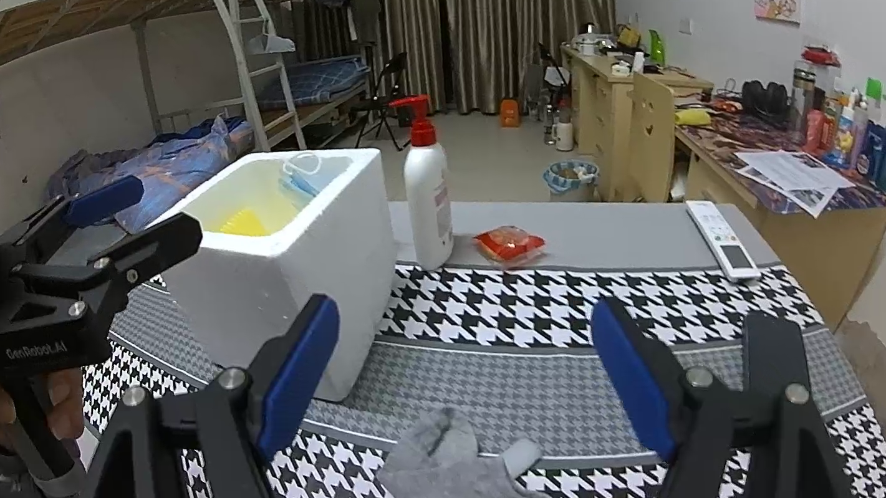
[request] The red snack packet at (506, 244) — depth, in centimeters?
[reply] The red snack packet at (506, 244) sits about 44.9 centimeters away.
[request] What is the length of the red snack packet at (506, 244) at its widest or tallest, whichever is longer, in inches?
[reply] Around 3.3 inches, longest side.
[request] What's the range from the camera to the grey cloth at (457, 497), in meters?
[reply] It's about 0.186 meters away.
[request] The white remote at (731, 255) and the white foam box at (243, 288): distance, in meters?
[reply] That's roughly 0.511 meters.
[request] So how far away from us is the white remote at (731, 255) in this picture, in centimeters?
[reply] 38.8 centimeters from the camera.
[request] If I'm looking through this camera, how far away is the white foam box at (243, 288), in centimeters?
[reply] Depth: 22.7 centimeters.
